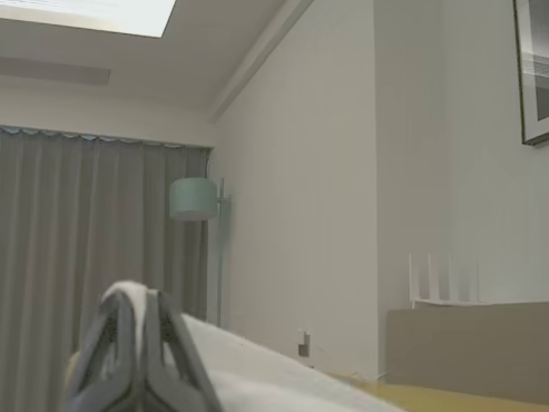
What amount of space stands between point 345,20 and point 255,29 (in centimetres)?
83.0

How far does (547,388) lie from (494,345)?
6.63 inches

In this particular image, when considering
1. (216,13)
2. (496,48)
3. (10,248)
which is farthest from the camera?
(10,248)

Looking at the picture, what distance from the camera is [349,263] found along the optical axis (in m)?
2.029

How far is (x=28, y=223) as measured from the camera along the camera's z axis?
3202mm

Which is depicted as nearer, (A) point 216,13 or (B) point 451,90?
(B) point 451,90

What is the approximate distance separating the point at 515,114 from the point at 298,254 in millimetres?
946

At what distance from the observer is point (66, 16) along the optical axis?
2.757m

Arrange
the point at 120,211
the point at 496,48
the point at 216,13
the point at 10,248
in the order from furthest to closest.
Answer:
the point at 120,211 → the point at 10,248 → the point at 216,13 → the point at 496,48

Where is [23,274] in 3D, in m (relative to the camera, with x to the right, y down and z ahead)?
(-1.534, 0.410, 3.122)

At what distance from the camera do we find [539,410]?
1029 mm

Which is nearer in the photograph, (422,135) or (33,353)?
(422,135)

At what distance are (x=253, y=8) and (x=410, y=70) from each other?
105.3 centimetres

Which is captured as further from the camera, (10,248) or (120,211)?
(120,211)

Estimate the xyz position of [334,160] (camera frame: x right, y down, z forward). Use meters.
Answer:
(0.212, -0.165, 2.215)

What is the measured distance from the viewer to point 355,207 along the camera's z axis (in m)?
2.035

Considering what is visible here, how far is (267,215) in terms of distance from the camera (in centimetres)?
277.0

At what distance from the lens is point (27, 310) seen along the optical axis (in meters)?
3.084

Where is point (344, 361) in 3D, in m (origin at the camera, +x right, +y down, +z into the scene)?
(0.241, 0.546, 1.976)

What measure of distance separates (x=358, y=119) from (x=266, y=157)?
2.703 ft

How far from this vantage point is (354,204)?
2037mm

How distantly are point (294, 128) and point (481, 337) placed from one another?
137.6cm

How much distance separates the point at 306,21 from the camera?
261.8cm
